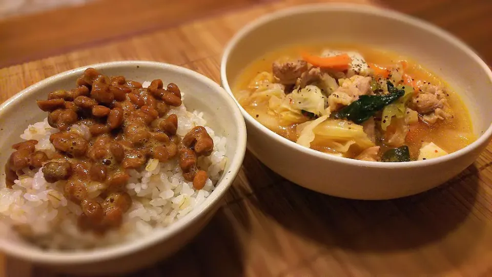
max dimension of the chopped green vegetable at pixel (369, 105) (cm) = 4.1
